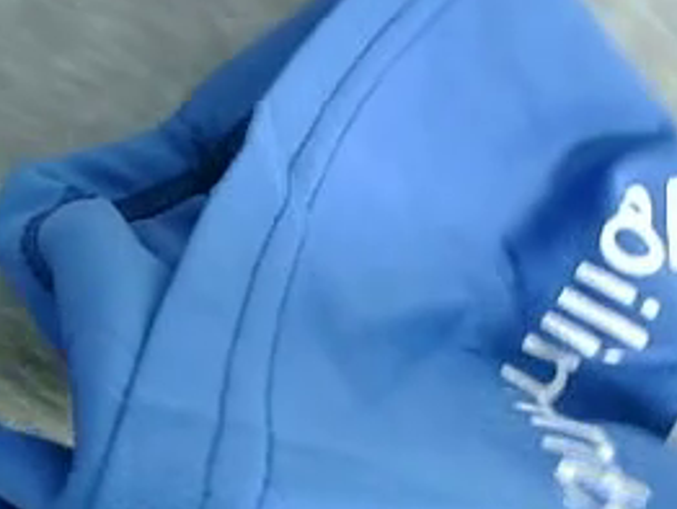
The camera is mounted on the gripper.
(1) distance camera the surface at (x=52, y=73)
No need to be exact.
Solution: The surface at (x=52, y=73) sits about 24 cm away.
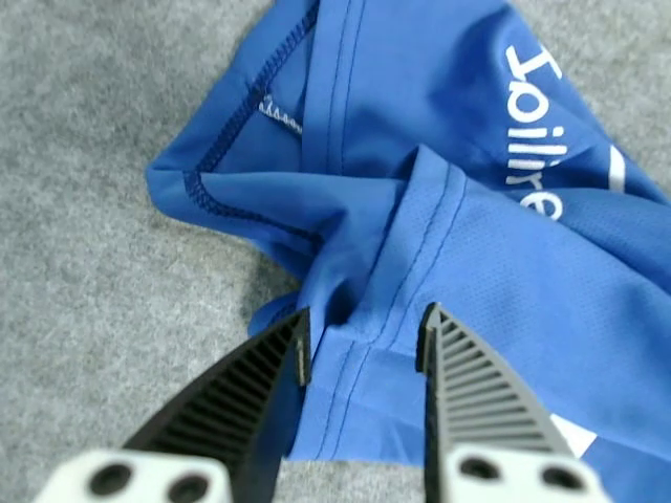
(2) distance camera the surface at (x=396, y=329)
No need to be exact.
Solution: The surface at (x=396, y=329) sits about 14 cm away.
